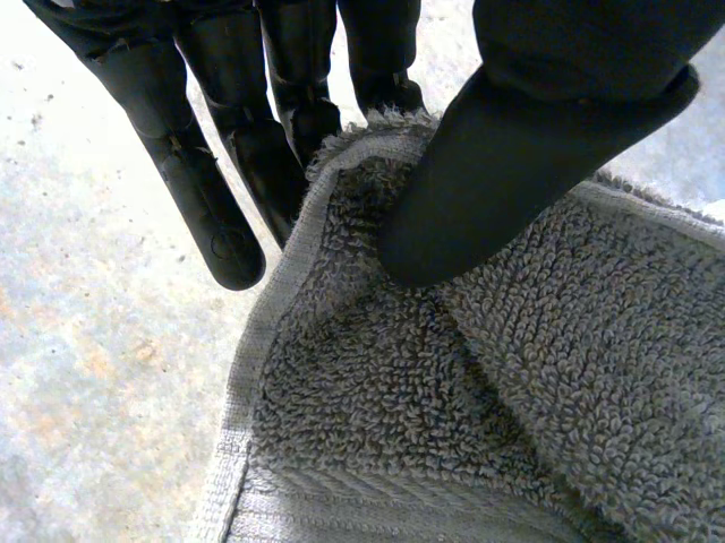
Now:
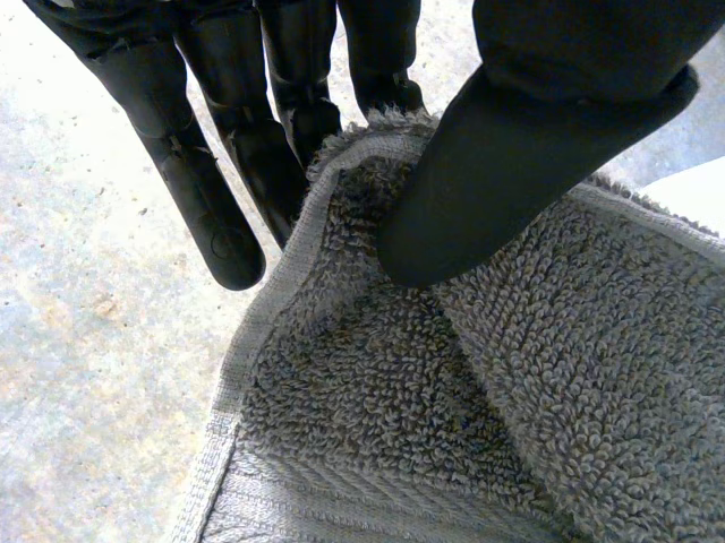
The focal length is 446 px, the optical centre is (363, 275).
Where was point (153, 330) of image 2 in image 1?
[191, 375]
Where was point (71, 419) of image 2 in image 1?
[112, 465]
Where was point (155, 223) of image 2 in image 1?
[193, 269]
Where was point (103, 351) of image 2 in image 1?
[143, 396]
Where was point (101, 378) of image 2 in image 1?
[141, 424]
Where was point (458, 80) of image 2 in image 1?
hidden
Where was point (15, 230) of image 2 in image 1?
[62, 280]
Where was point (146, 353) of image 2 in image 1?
[184, 398]
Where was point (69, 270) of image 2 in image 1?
[111, 318]
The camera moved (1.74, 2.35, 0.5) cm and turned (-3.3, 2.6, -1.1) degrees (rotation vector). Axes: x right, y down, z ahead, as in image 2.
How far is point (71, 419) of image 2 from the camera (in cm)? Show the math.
Same point in image 1: (112, 465)
Lens distortion: small
Without the rotation = (112, 465) rotated by (3.3, -2.6, 1.1) degrees = (87, 435)
Shift in x = 87 - 71 = 16 px
Pixels from centre = 87 - 363 = -276 px
Depth = (focal length · move right - pixels from centre · move ahead) / shift = (446 · 1.74 - (-276) · 0.5) / 16 = (776.04 - (-138)) / 16 = 914.04 / 16 = 57.1 cm
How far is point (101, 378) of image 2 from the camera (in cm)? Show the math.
Same point in image 1: (141, 424)
Lens distortion: small
Without the rotation = (141, 424) rotated by (3.3, -2.6, 1.1) degrees = (117, 395)
Shift in y = 395 - 378 = 17 px
Pixels from centre = 395 - 275 = 120 px
Depth = (focal length · move down - pixels from centre · move ahead) / shift = (446 · 2.35 - 120 · 0.5) / 17 = (1048.1 - 60) / 17 = 988.1 / 17 = 58.1 cm
